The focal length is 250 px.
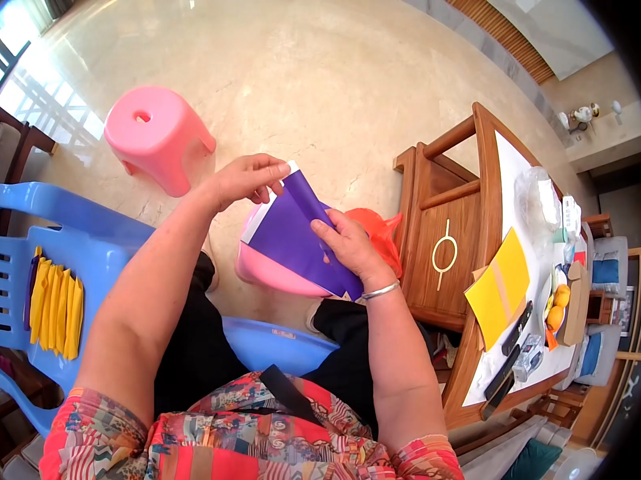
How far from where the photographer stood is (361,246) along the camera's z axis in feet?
1.27

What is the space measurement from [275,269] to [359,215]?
413mm

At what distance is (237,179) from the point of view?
323 mm

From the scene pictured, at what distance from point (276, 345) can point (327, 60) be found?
126.2cm

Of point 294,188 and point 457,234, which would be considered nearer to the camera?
point 294,188

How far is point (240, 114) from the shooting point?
904 millimetres

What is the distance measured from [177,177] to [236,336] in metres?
0.60

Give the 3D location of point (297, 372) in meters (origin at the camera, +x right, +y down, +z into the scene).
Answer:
(-0.043, 0.274, 0.458)

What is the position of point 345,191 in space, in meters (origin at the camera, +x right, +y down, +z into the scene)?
(0.099, -0.189, 0.947)

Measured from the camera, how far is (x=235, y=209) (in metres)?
0.85

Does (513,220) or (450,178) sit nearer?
(513,220)

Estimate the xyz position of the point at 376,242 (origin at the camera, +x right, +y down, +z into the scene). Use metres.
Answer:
(0.196, 0.006, 0.841)

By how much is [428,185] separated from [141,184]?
3.738 ft

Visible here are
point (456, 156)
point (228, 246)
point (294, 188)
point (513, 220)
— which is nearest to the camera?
point (294, 188)

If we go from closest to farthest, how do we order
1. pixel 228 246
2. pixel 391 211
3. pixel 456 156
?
pixel 228 246 < pixel 391 211 < pixel 456 156

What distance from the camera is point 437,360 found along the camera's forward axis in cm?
77.8

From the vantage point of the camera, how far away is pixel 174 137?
0.60 metres

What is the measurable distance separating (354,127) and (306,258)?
70.8 centimetres

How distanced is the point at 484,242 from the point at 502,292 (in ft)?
0.41

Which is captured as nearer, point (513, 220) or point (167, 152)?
point (513, 220)

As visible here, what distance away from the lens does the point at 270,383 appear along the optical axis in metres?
0.29

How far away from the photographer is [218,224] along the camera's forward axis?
832 mm

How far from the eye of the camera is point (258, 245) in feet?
1.82
